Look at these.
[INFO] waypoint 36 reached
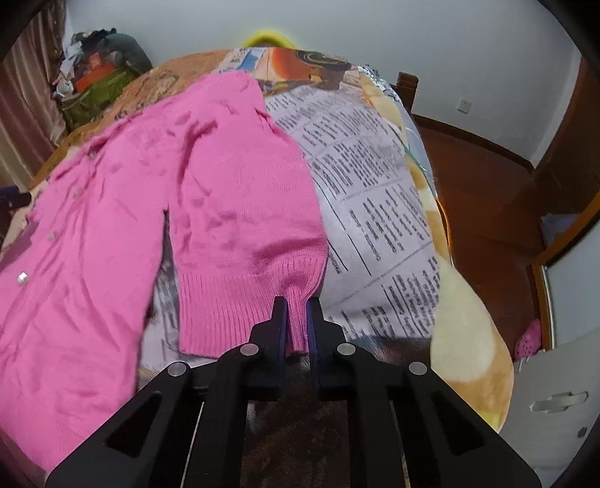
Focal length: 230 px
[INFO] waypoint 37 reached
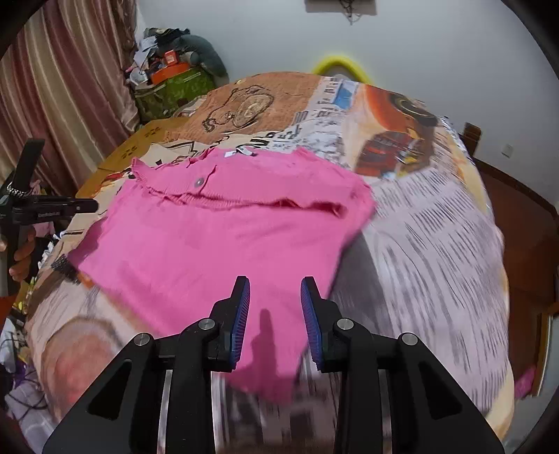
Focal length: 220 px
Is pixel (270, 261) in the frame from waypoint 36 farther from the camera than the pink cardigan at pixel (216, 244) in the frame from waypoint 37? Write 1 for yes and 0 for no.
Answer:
0
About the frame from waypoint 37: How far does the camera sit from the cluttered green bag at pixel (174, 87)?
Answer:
around 1.142 metres
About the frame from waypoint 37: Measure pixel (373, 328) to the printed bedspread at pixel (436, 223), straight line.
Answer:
around 0.124 metres
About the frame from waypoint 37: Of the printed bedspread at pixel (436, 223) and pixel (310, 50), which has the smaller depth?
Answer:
the printed bedspread at pixel (436, 223)
